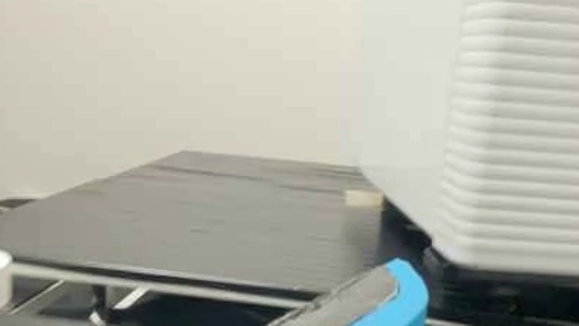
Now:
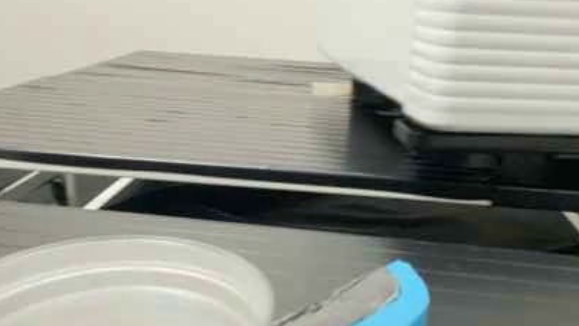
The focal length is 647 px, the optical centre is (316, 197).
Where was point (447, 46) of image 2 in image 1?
[474, 192]
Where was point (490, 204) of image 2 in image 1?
out of view
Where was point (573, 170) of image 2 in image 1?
out of view
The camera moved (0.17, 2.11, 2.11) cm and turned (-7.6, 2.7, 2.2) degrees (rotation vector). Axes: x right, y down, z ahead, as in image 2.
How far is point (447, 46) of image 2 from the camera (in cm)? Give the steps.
Match in image 1: (474, 192)
Lens distortion: small
With the camera's turn undone = (474, 192) rotated by (7.6, -2.7, -2.2) degrees = (442, 101)
Shift in y = 101 - 46 = 55 px
Pixels from centre = 101 - 197 = -96 px
Depth = (focal length * move down - pixels from centre * move ahead) / shift = (647 * 2.11 - (-96) * 2.11) / 55 = (1365.17 - (-202.56)) / 55 = 1567.73 / 55 = 28.5 cm
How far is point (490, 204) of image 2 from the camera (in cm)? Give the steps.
Match in image 1: out of view, so can't triangulate
Depth by eye: about 37.2 cm
